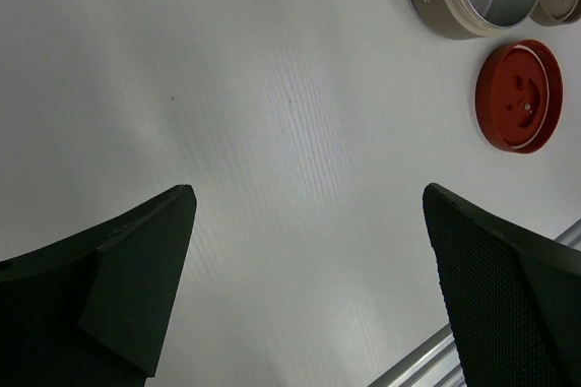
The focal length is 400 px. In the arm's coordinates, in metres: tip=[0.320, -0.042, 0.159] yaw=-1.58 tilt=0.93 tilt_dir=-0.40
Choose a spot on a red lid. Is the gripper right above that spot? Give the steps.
Red lid: at (519, 91)
Where the gripper would land: (215, 164)
Gap right in the image ≈ 0.323 m
Gap up in the image ≈ 0.063 m
Image right, in the arm's axes = (cos(yaw), sin(yaw)) = (cos(-1.58), sin(-1.58)) = (-0.009, -1.000)
Image up, in the arm's axes = (-sin(yaw), cos(yaw)) = (1.000, -0.009)
Move = gap right × image right + gap up × image up = 0.323 × (-0.009, -1.000) + 0.063 × (1.000, -0.009) = (0.060, -0.324) m
New position = tip + move = (0.320, -0.042) + (0.060, -0.324) = (0.380, -0.366) m
Length of the move = √(0.060² + (-0.324)²) = 0.330 m
Lined up (within 0.02 m)? 0.330 ≥ 0.02, so no
